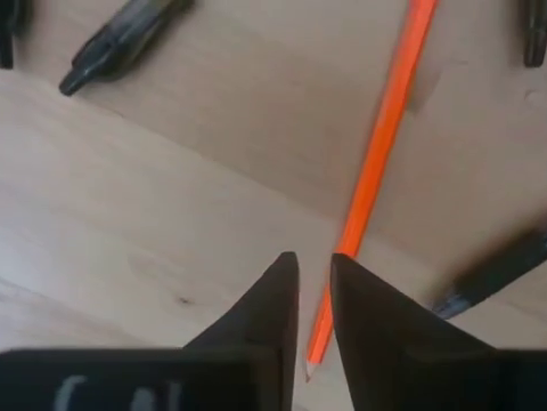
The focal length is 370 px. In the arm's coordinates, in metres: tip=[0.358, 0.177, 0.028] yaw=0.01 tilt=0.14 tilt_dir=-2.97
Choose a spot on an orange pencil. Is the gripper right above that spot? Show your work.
Orange pencil: at (372, 171)
Where the gripper would land: (324, 211)
Error right in the image ≈ 0.017 m
Error up in the image ≈ 0.017 m
Image right, in the arm's axes = (cos(yaw), sin(yaw)) = (cos(0.01), sin(0.01)) = (1.000, 0.010)
Image up, in the arm's axes = (-sin(yaw), cos(yaw)) = (-0.010, 1.000)
Move = error right × image right + error up × image up = 0.017 × (1.000, 0.010) + 0.017 × (-0.010, 1.000) = (0.017, 0.017) m
New position = tip + move = (0.358, 0.177) + (0.017, 0.017) = (0.375, 0.194) m
Distance to move = √(0.017² + 0.017²) = 0.024 m
Lined up (within 0.02 m)? 0.024 ≥ 0.02, so no
